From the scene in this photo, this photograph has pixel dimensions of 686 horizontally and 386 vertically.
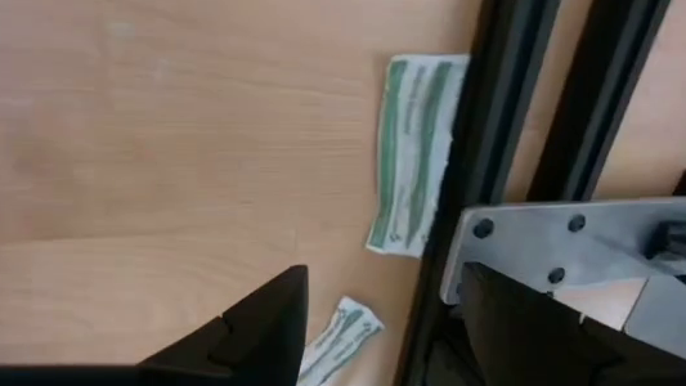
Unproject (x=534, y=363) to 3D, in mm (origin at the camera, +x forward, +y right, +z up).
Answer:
(70, 33, -29)

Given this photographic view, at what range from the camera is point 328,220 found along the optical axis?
0.598 ft

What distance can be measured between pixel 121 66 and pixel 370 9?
8.6 cm

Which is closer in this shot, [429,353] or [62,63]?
[62,63]

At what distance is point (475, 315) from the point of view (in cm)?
9.4

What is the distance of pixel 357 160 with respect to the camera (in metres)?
0.17

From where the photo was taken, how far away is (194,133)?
0.15 m

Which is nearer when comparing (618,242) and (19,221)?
(19,221)

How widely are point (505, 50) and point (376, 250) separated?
0.10 metres

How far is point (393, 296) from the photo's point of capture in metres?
0.21

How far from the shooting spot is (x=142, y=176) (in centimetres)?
15.0

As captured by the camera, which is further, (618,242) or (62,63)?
(618,242)

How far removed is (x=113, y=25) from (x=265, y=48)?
4.7 cm

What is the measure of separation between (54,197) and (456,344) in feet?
0.56

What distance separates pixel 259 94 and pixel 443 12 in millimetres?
76

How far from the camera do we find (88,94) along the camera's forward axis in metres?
0.13

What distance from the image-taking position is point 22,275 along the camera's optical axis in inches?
5.91

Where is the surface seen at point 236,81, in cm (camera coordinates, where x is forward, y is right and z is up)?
(14.6, -3.7, 3.9)

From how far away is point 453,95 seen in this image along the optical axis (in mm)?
174

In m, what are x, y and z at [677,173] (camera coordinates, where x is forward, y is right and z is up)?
(0.245, 0.198, 0.012)

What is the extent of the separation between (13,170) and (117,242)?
41 mm
